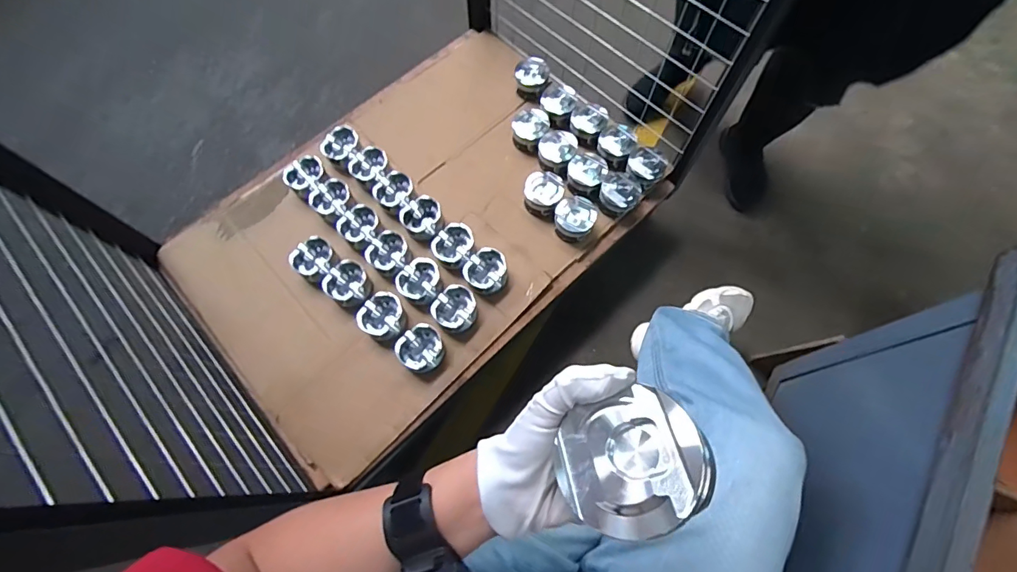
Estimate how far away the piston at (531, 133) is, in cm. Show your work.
Opposite edges: (531, 107), (531, 154)
True size ≈ 11.1 cm
Apparent size = 154 - 107 = 47 px
Focal length ≈ 460 px
Depth = focal length × true size / apparent size = 460 × 11.1 / 47 = 108.6 cm
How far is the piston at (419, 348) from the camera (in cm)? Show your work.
Opposite edges: (437, 330), (403, 365)
True size ≈ 9.5 cm
Apparent size = √((437 - 403)² + (365 - 330)²) = 49 px
Depth = focal length × true size / apparent size = 460 × 9.5 / 49 = 89.2 cm
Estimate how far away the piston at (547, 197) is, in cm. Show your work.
Opposite edges: (544, 170), (544, 219)
True size ≈ 10.7 cm
Apparent size = 219 - 170 = 49 px
Depth = focal length × true size / apparent size = 460 × 10.7 / 49 = 100.4 cm
